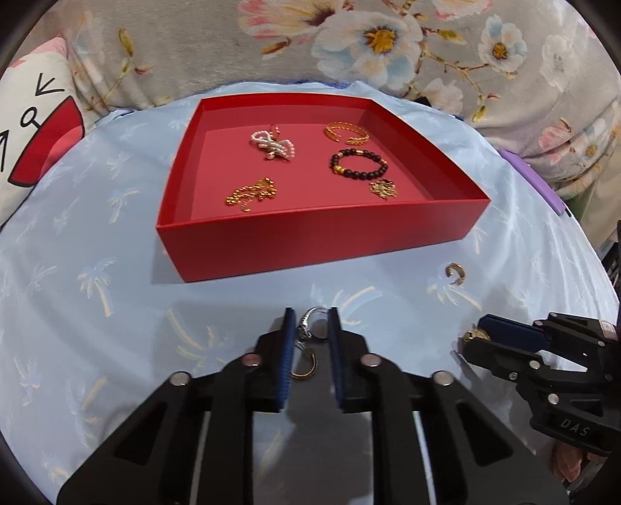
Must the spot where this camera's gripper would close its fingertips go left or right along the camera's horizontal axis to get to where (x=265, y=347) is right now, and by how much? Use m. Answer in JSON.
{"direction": "left", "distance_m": 0.018}

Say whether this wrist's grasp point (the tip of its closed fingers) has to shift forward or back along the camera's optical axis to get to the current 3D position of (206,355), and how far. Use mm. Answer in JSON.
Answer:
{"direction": "back", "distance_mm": 22}

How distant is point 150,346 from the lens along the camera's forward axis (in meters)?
0.10

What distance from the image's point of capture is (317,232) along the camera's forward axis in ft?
0.43

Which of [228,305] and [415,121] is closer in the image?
[228,305]

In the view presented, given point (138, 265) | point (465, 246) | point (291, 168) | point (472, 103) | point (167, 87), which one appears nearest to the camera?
point (138, 265)

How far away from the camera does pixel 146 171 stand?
204 mm

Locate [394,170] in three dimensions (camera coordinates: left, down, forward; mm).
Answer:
(-96, -94, 253)

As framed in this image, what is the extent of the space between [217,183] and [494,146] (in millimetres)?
685

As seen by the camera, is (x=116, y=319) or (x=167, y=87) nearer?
(x=116, y=319)

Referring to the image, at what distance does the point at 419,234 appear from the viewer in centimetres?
16.4

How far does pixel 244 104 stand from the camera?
25.9cm

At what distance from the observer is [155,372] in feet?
0.32

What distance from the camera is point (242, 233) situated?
0.12 meters

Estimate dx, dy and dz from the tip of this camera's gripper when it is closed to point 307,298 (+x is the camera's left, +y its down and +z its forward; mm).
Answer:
(1, -7, 10)

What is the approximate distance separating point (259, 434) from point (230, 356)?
43 mm

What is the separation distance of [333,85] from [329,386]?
0.49 meters

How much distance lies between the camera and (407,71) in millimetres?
371

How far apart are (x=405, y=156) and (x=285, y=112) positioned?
0.17 meters

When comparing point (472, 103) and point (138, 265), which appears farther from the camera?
point (472, 103)

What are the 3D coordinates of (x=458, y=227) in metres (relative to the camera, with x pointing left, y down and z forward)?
(-0.126, -0.021, 0.176)

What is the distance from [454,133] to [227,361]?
48.7cm

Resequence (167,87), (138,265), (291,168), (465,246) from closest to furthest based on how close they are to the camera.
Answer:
(138,265), (465,246), (291,168), (167,87)

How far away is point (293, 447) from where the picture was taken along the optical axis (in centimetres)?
8.5

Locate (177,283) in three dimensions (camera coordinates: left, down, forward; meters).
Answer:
(0.084, 0.020, 0.133)

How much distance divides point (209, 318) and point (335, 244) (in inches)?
3.39

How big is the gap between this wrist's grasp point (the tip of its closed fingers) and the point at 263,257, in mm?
42
